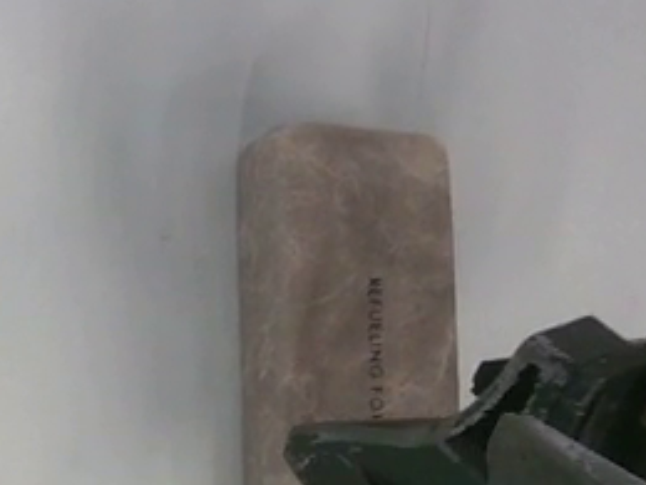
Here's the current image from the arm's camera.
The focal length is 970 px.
6 inches — is the point at column 386, row 302 closer than that to the camera?
no
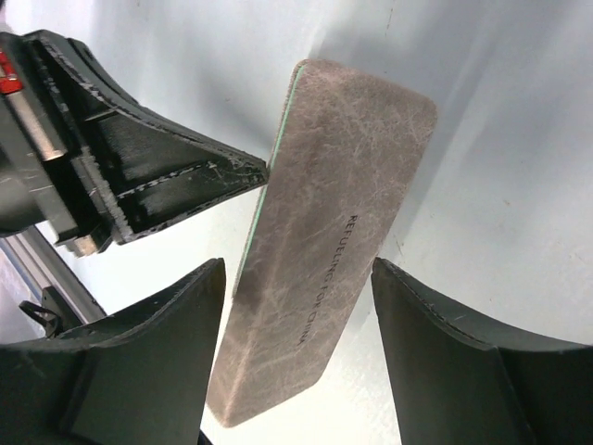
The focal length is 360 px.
14 inches — is the point at column 90, row 144 closer than that to the camera?
yes
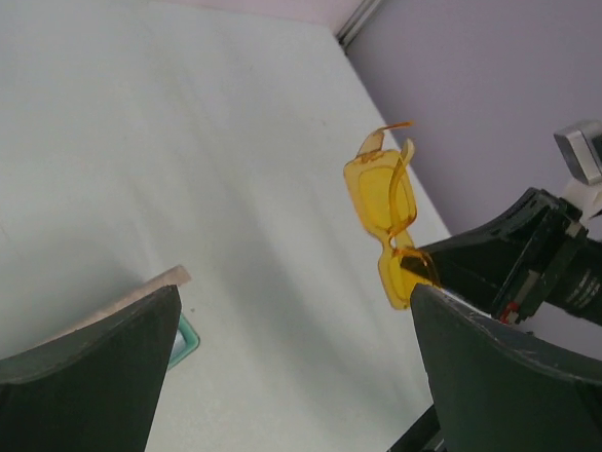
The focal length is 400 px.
18 inches — is the point at column 253, row 98 closer than that to the camera?
no
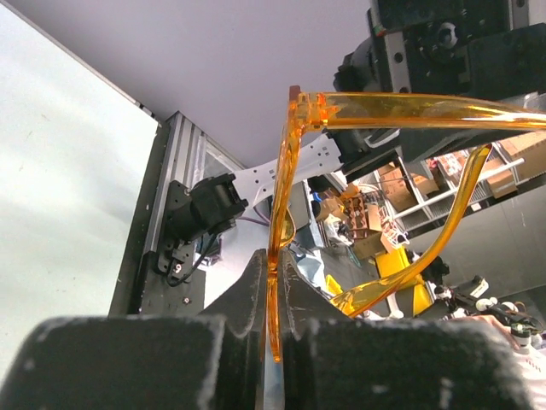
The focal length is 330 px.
60 inches — is the point at column 407, row 292 closer than that to the camera?
no
